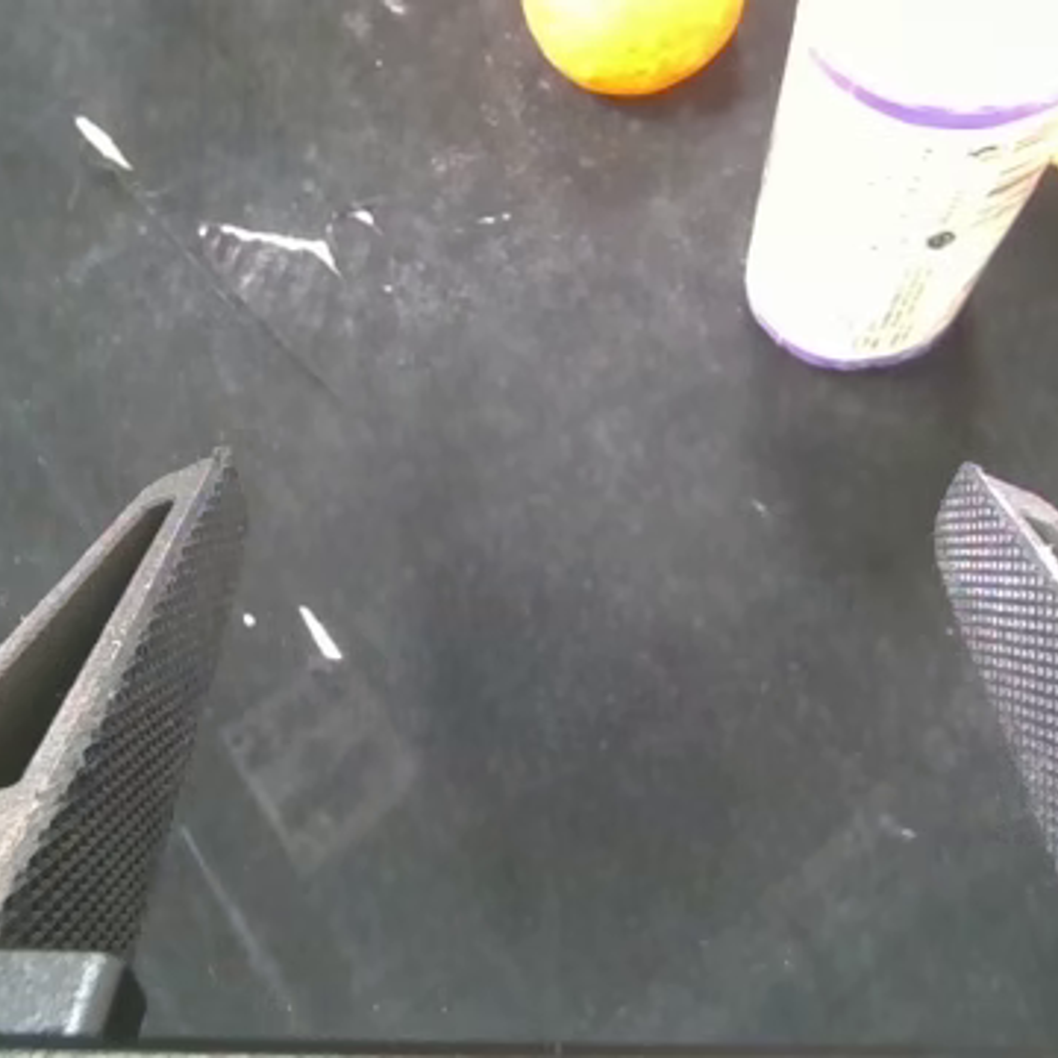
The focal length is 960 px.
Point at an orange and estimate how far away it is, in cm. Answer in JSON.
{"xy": [639, 48], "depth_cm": 29.1}
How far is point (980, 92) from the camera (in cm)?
18.2
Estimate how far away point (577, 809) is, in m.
0.26
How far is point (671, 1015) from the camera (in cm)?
24.3
